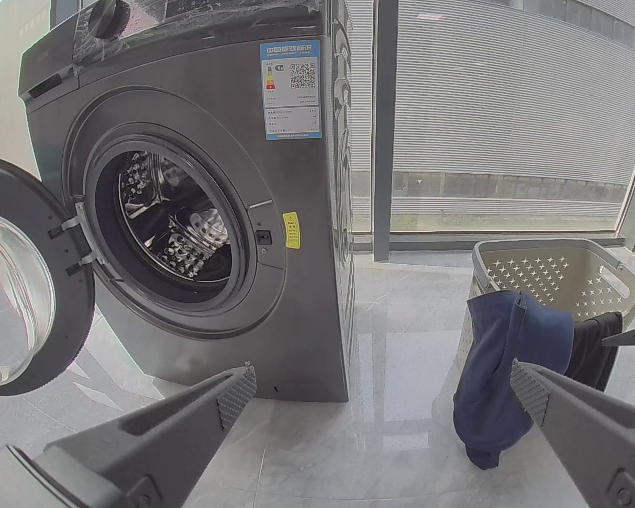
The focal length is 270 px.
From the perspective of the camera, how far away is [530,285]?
0.570 metres

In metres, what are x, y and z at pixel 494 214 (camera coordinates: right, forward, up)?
(0.837, 1.105, 0.184)

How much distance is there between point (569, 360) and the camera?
327 millimetres

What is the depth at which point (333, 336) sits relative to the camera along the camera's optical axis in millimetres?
478

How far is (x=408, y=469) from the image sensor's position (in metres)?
0.468

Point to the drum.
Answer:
(169, 224)

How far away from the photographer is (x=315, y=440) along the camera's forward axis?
0.561 meters

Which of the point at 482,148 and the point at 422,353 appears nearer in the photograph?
the point at 422,353

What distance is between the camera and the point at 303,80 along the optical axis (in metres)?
0.267

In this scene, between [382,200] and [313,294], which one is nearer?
[313,294]

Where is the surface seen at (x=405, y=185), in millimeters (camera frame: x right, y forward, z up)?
(374, 1101, 293)

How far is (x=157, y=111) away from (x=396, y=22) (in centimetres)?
77.5

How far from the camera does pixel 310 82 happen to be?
0.875 feet

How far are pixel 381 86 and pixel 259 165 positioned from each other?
2.226 feet

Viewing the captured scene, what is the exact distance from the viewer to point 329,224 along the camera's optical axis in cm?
35.9

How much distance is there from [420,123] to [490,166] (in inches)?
14.78

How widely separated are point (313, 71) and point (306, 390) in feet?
2.008

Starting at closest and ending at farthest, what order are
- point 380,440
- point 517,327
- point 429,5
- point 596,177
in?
point 517,327
point 380,440
point 429,5
point 596,177
